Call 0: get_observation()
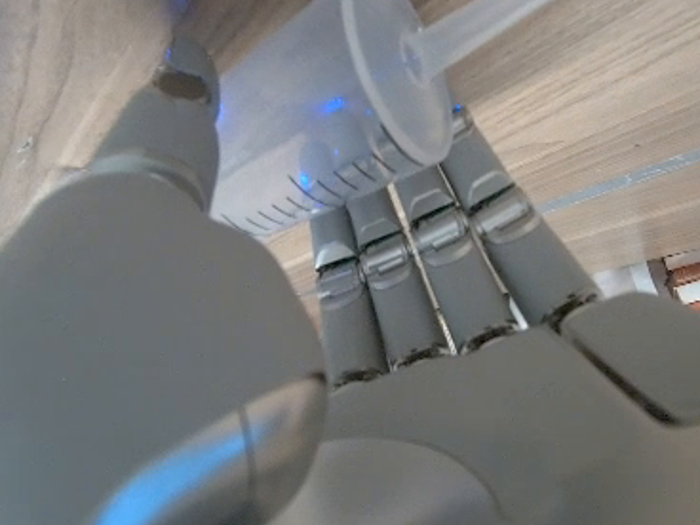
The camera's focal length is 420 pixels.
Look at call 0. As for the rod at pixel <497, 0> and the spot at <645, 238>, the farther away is the spot at <645, 238>.
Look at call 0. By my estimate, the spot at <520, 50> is one hundred forty-two millimetres from the camera.
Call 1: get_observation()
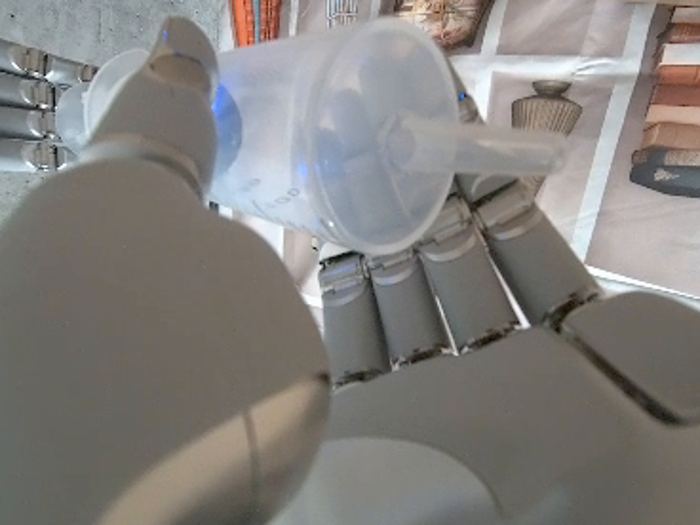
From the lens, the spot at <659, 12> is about three hundred ninety millimetres away.
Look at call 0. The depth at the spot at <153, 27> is one hundred twenty-three millimetres.
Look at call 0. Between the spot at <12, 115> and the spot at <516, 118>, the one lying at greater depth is the spot at <516, 118>.
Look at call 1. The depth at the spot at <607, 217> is four hundred thirty-eight millimetres.
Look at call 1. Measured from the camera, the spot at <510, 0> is four hundred seventy-two millimetres away.
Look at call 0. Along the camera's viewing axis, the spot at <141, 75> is one hundred forty-one millimetres out.
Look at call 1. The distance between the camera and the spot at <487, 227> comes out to one hundred eleven millimetres.
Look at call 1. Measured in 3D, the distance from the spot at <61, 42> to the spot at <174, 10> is two hundred eight millimetres.
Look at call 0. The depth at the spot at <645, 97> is one hundred seventy-four millimetres.
